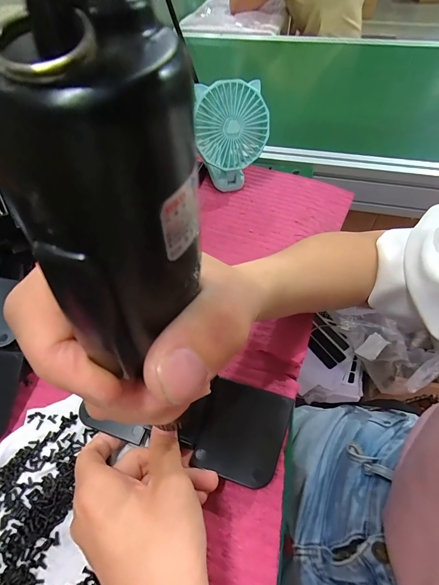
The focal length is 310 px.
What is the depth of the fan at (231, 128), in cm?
41.3
